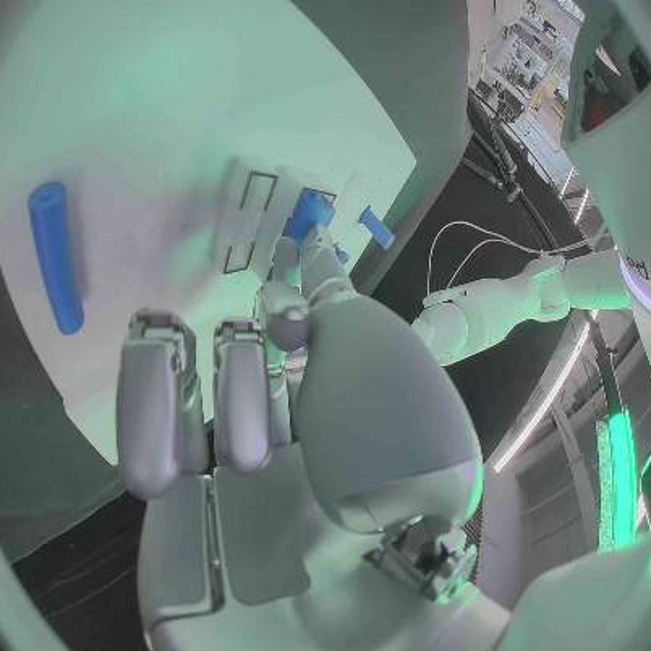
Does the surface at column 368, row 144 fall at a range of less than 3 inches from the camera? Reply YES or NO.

NO

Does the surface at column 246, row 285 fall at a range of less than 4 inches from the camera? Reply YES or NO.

NO

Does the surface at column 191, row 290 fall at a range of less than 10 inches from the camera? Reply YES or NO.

YES

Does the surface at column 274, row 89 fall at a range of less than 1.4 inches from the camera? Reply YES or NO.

NO

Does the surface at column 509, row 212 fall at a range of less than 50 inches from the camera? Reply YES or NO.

YES

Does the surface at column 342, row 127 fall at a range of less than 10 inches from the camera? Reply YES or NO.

YES

